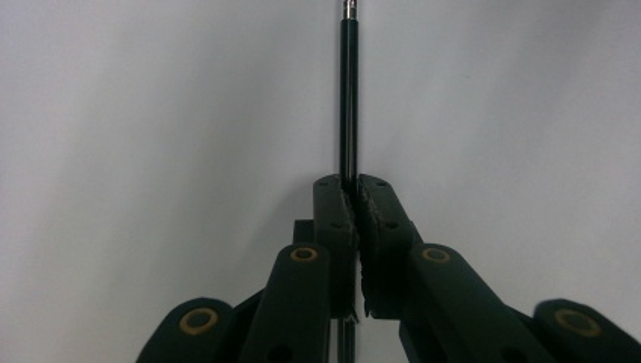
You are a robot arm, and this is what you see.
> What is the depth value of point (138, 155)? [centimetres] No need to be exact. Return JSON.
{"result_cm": 12}
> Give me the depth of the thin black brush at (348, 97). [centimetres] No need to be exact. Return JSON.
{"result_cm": 11}
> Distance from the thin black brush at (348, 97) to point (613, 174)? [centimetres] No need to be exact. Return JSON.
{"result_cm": 9}
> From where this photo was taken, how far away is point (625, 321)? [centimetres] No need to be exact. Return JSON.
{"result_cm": 11}
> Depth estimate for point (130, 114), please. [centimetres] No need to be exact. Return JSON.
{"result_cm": 12}
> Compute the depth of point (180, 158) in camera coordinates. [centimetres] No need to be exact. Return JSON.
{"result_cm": 12}
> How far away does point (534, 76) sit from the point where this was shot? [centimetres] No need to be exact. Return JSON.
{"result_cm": 11}
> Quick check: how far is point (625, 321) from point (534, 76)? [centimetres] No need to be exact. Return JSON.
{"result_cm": 9}
